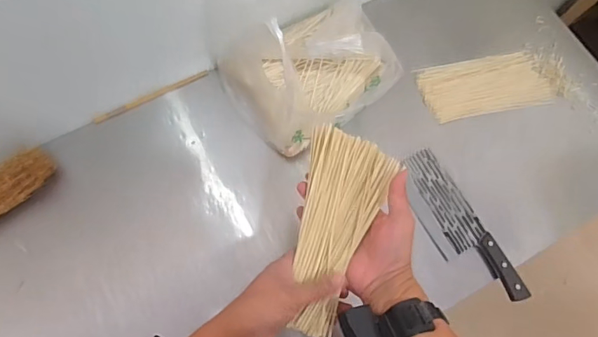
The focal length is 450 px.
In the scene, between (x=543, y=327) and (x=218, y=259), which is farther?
(x=543, y=327)

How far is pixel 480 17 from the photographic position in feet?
3.67

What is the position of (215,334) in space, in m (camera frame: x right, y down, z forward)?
(-0.083, 0.165, 0.442)

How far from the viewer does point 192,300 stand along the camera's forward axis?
733mm

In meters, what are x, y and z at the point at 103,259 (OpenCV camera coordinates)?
(-0.329, 0.153, 0.745)

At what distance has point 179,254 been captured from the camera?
75.1 centimetres

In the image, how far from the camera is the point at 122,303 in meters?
0.72

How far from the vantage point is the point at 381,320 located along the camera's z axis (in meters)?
0.47

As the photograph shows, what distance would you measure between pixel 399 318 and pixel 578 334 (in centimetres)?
148.1

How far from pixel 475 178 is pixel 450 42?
0.38m

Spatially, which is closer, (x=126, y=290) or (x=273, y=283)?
(x=273, y=283)

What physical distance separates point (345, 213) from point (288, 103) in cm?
18.5

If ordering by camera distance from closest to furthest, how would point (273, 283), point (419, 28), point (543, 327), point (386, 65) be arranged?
point (273, 283)
point (386, 65)
point (419, 28)
point (543, 327)

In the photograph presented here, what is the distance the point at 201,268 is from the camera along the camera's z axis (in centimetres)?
74.7

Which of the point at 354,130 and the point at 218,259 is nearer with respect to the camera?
the point at 218,259

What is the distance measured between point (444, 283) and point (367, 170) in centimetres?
34.4

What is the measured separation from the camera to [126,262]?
746 mm

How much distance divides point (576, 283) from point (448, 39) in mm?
1055

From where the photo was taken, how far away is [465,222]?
2.643 feet

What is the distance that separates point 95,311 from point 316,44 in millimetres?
548

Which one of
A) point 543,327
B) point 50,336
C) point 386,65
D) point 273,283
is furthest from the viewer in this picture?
point 543,327

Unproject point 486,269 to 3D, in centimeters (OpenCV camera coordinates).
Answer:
(32.3, 17.4, 78.1)

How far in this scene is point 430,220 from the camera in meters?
0.81
